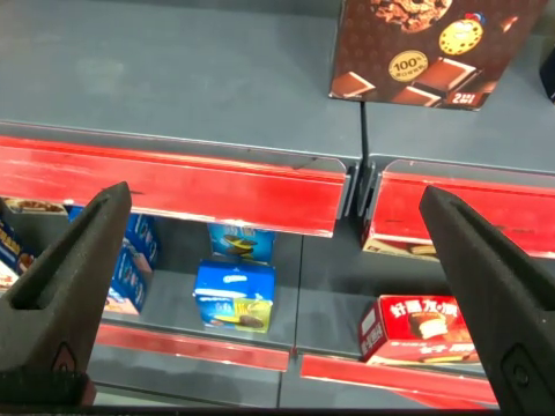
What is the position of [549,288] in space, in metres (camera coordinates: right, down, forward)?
(0.059, 0.017, 0.086)

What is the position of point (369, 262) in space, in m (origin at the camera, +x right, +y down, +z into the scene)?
(0.148, 0.090, 0.629)

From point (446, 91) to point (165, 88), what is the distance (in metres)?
0.170

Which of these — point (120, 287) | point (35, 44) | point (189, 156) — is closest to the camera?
point (189, 156)

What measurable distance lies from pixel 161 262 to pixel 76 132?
417mm

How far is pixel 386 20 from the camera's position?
0.633 ft

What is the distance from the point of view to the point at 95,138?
214 mm

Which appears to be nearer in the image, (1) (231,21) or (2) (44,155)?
(2) (44,155)

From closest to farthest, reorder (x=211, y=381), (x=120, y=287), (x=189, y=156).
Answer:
(x=189, y=156) → (x=120, y=287) → (x=211, y=381)

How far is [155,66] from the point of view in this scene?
0.815 feet

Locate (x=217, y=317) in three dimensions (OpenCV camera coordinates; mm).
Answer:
(-84, 151, 518)

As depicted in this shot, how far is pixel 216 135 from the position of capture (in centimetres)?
21.7

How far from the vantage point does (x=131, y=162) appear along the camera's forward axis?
0.210m

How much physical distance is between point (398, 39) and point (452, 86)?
0.045 metres

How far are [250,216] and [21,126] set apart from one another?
14.7 cm

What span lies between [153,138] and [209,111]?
0.125 ft

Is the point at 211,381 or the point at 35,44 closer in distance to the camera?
the point at 35,44

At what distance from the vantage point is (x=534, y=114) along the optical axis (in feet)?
0.771

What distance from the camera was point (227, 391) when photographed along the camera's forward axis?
2.244ft

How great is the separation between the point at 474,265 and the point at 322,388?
63.2 cm

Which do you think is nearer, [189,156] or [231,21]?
[189,156]

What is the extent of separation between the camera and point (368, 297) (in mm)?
599

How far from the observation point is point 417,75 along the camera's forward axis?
0.217 m
